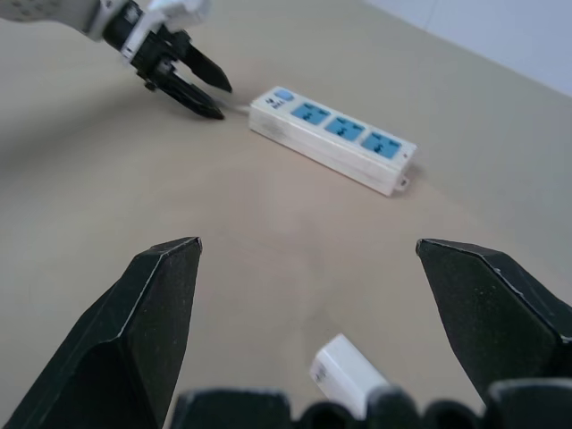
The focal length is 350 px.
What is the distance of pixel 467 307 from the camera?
3.07 inches

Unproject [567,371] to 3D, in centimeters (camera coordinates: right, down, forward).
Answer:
(4.7, 2.6, 5.7)

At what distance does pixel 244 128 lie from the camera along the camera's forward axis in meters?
0.406

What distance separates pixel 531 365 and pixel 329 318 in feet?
0.654

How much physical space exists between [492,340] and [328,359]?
0.493 feet

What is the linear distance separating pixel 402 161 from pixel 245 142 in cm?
16.7

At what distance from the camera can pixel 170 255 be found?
0.079 m

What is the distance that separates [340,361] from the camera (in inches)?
8.17

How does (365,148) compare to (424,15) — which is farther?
(424,15)

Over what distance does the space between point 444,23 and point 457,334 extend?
725 millimetres

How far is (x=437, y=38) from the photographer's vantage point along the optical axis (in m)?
0.692

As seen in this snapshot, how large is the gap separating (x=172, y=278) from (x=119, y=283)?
0.014 m

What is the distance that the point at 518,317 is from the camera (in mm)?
63

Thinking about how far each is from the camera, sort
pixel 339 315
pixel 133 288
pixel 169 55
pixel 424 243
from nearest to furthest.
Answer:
pixel 133 288
pixel 424 243
pixel 339 315
pixel 169 55

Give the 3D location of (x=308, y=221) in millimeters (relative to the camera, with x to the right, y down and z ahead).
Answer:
(26, 7, 321)

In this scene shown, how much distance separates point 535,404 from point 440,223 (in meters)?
0.310

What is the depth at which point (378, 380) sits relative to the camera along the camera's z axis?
0.206 meters

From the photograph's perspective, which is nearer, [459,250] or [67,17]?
[459,250]

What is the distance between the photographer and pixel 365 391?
7.81 inches

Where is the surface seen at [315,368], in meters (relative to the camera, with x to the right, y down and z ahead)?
(0.022, 0.096, 0.218)

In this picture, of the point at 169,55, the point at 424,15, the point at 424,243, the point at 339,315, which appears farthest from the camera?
the point at 424,15

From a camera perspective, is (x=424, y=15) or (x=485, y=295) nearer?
(x=485, y=295)

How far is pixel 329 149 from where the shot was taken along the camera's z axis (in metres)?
0.353
